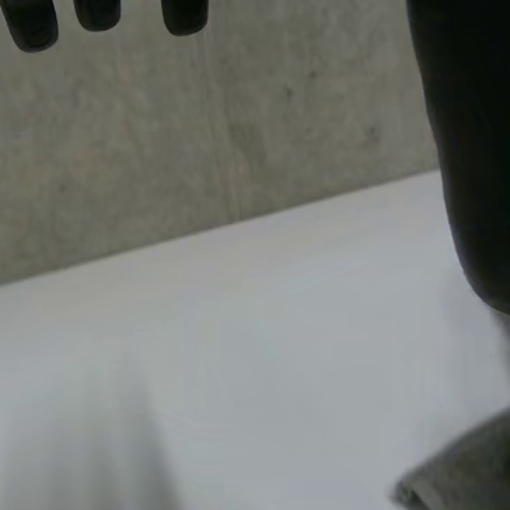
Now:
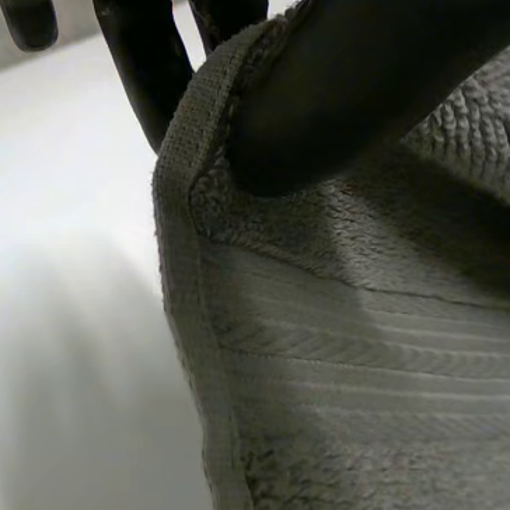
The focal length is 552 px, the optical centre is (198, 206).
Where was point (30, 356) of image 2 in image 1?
out of view
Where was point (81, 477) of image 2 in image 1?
out of view
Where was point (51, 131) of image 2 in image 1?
[228, 310]
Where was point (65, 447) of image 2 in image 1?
out of view
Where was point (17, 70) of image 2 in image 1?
[195, 239]
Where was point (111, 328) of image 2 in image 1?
out of view
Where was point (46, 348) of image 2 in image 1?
out of view
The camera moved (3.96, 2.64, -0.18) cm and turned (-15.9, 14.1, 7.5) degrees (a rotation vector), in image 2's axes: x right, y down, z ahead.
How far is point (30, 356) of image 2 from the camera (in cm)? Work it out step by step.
Match in image 1: out of view, so can't triangulate
Depth by eye ≈ 26.8 cm
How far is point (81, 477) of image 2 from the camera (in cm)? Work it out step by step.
Match in image 1: out of view, so can't triangulate
Depth by eye ≈ 21.5 cm
